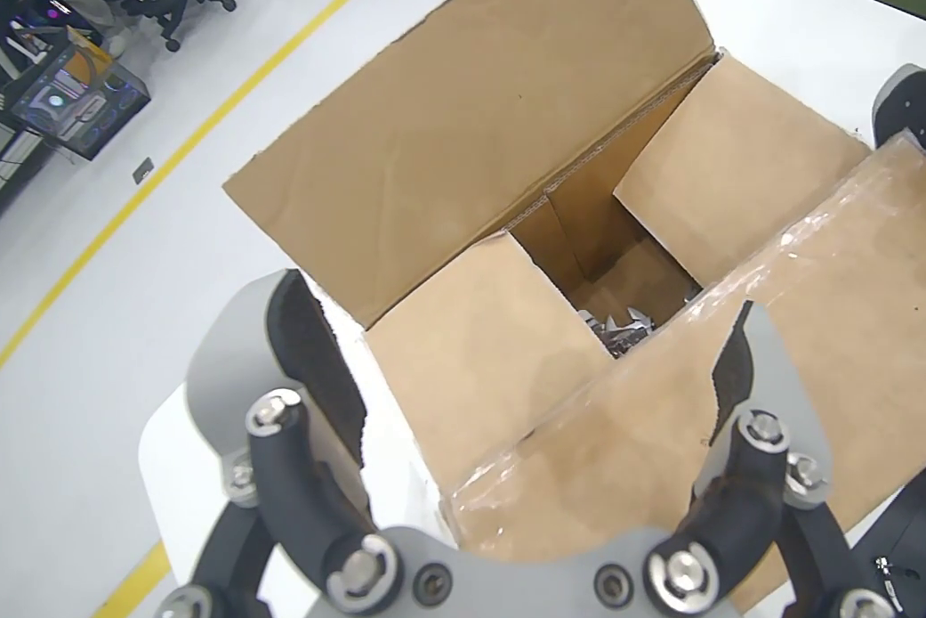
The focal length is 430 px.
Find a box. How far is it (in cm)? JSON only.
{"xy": [556, 145], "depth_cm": 28.2}
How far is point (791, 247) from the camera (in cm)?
20.5
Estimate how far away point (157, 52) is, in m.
2.228
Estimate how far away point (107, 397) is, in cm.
141.8
